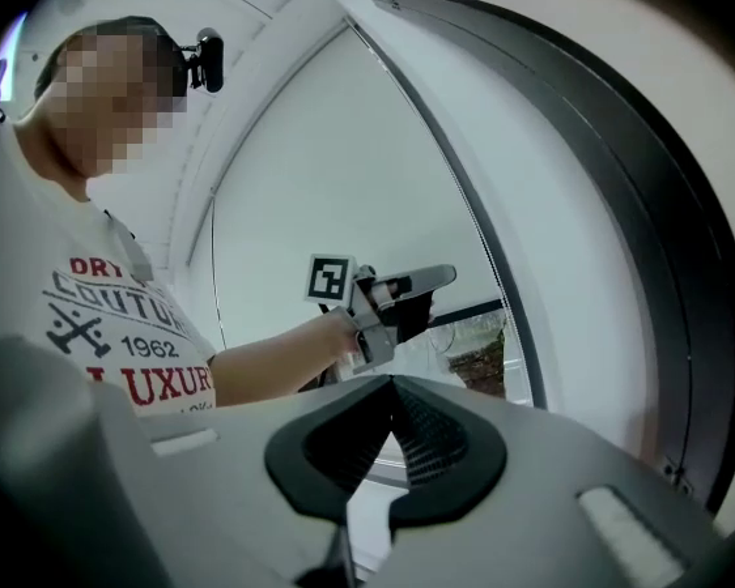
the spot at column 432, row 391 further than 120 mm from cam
no
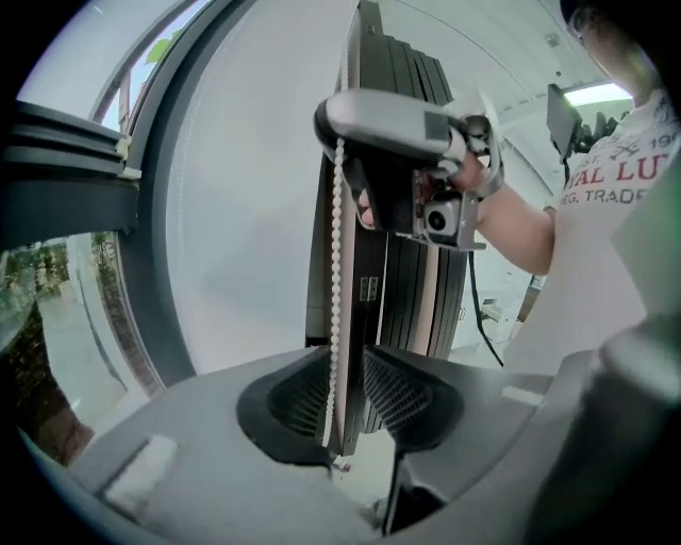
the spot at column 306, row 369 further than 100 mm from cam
no
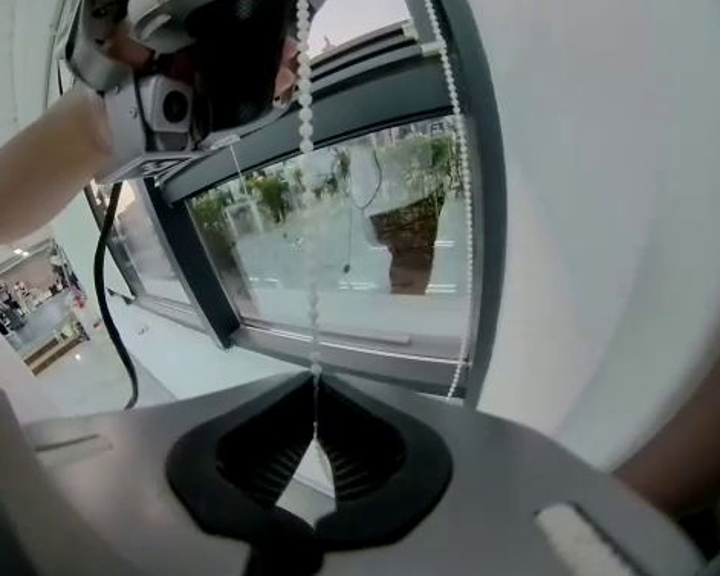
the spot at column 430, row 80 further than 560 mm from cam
no
